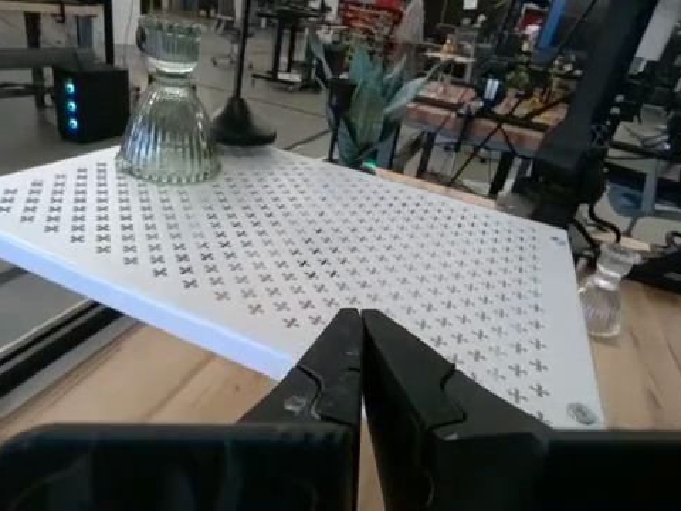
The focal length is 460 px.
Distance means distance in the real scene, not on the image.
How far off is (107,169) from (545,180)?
0.590 m

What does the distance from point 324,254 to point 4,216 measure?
0.515 ft

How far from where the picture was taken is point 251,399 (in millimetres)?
344

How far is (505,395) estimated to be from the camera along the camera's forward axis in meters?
0.169

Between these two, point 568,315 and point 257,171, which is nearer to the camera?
point 568,315

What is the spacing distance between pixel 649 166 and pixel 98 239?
2761 millimetres

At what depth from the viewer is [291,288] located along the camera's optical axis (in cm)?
20.6

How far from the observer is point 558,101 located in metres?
1.812

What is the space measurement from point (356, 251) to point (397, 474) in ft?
0.587

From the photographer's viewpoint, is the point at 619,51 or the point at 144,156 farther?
the point at 619,51

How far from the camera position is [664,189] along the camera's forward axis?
2384 mm

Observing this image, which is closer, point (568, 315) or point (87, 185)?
point (568, 315)

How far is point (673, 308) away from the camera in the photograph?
23.84 inches

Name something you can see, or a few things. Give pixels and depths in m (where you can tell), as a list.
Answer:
- glass holder [169,98]
- shelf [329,243]: 0.252 m

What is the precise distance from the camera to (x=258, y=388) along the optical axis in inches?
14.02

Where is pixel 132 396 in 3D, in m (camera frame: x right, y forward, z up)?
(-0.151, 0.324, -0.102)

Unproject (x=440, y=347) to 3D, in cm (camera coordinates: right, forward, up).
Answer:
(4.0, 18.8, -3.7)

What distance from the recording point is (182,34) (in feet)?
0.847
